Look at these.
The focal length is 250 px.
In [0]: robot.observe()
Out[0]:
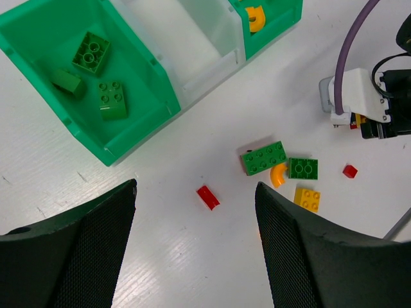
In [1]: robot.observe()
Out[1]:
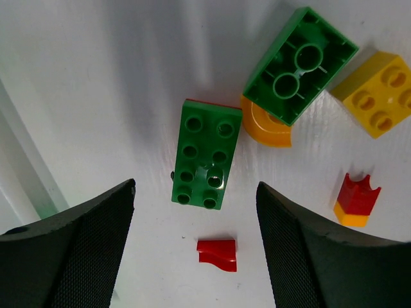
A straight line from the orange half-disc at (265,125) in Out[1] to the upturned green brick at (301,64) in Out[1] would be 4.1 centimeters long.
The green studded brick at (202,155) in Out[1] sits 13.8 centimeters from the camera.
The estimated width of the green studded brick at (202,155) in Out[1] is 3.1 centimeters.
